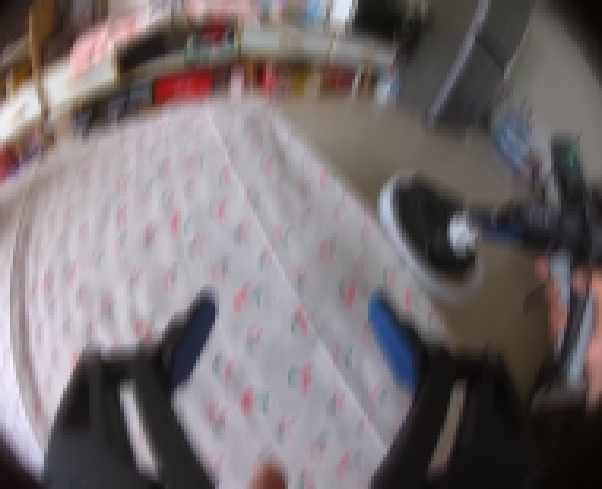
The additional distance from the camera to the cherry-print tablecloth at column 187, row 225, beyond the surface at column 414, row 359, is 12 centimeters.
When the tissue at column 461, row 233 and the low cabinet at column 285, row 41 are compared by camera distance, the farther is the low cabinet.
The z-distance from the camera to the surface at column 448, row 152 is 109 centimeters.
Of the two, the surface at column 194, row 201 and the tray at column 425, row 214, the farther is the tray at column 425, row 214.
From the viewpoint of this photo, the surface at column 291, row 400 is 12 centimeters away.
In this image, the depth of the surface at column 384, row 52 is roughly 96 centimeters.
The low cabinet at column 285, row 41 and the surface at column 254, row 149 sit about 97 centimeters from each other.
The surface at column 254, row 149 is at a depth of 24 centimeters.
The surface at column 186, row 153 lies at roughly 22 centimeters from the camera.
